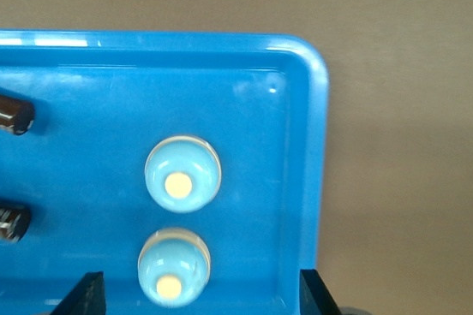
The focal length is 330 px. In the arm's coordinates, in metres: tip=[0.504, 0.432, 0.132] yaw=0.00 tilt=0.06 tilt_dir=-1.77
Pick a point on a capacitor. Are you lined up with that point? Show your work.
Capacitor: at (9, 114)
Going straight down, the gripper lands at: (211, 198)
Offset right in the picture ~ -0.148 m
Offset up in the picture ~ 0.078 m
Picture right, in the arm's axes = (cos(yaw), sin(yaw)) = (cos(0.00), sin(0.00)) = (1.000, 0.000)
Picture up, in the arm's axes = (-sin(yaw), cos(yaw)) = (0.000, 1.000)
Move = offset right * picture right + offset up * picture up = -0.148 * (1.000, 0.000) + 0.078 * (0.000, 1.000) = (-0.148, 0.078) m
New position = tip + move = (0.504, 0.432) + (-0.148, 0.078) = (0.356, 0.510) m
Length of the move = sqrt((-0.148)**2 + 0.078**2) = 0.167 m
Lined up (within 0.02 m)? 0.167 >= 0.02, so no
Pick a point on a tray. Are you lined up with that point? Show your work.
Tray: at (110, 94)
Going straight down, the gripper lands at: (211, 198)
Offset right in the picture ~ -0.083 m
Offset up in the picture ~ 0.092 m
Picture right, in the arm's axes = (cos(yaw), sin(yaw)) = (cos(0.00), sin(0.00)) = (1.000, 0.000)
Picture up, in the arm's axes = (-sin(yaw), cos(yaw)) = (0.000, 1.000)
Move = offset right * picture right + offset up * picture up = -0.083 * (1.000, 0.000) + 0.092 * (0.000, 1.000) = (-0.083, 0.092) m
New position = tip + move = (0.504, 0.432) + (-0.083, 0.092) = (0.421, 0.524) m
Length of the move = sqrt((-0.083)**2 + 0.092**2) = 0.124 m
Lined up (within 0.02 m)? 0.124 >= 0.02, so no
